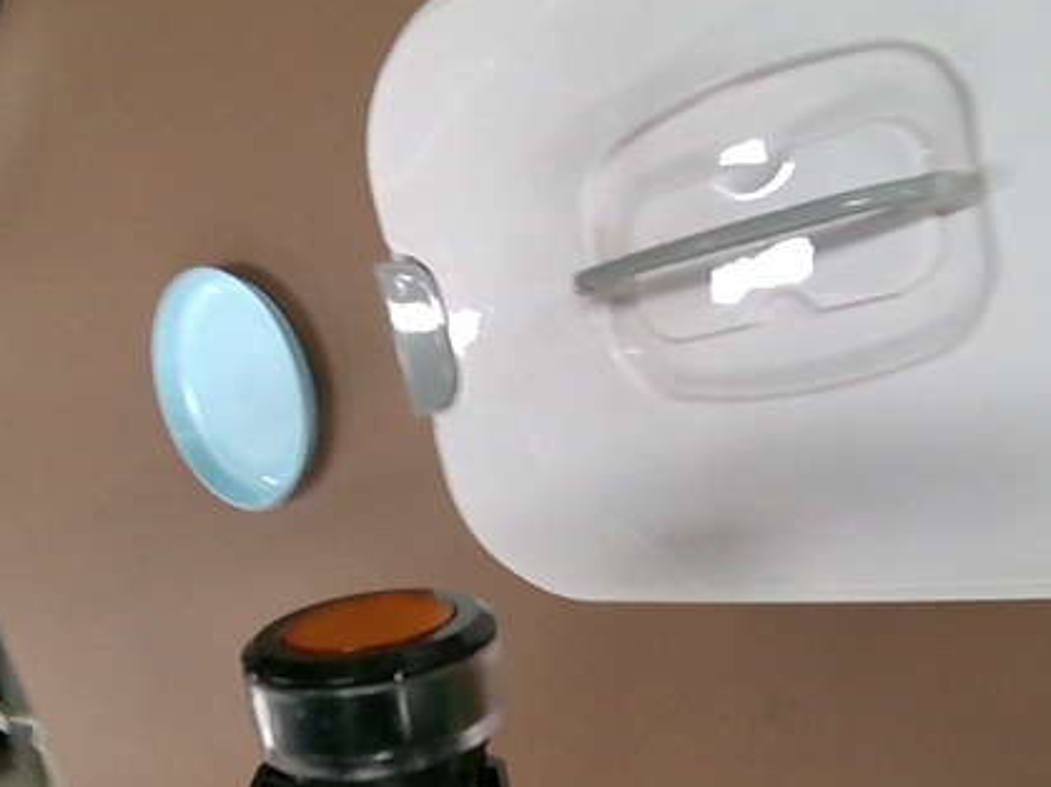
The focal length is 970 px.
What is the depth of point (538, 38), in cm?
33.3
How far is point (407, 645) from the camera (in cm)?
12.4
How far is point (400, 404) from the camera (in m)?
0.646
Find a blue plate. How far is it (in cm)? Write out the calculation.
Location: (232, 369)
Edges: (196, 270), (274, 505)
Apparent size = √((274 - 196)² + (505 - 270)²) = 248 px
True size ≈ 18.7 cm
Distance from the camera = focal length · true size / apparent size = 970 · 18.7 / 248 = 73.1 cm
